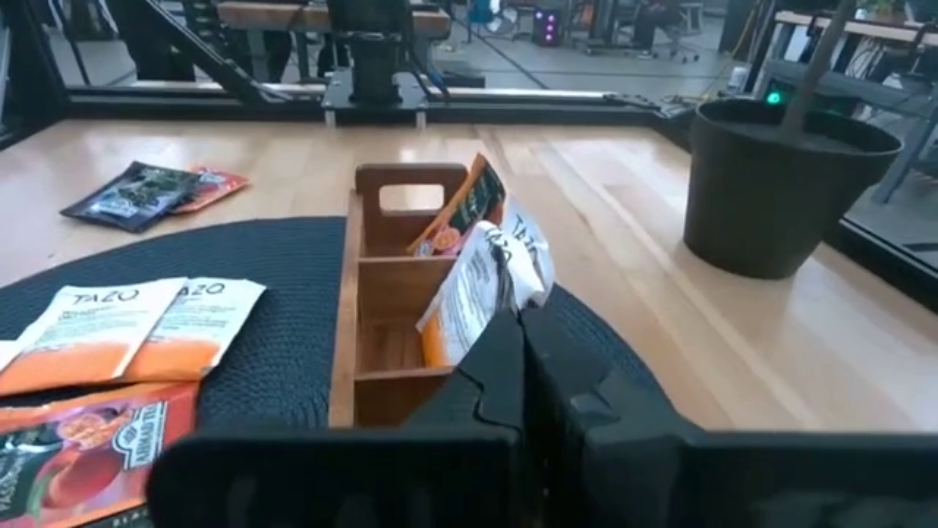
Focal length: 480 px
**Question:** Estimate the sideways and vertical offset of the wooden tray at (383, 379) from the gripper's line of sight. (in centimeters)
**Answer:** left 4.0 cm, down 4.4 cm

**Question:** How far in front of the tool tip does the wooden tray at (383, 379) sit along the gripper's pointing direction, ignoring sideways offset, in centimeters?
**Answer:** 4.9 cm

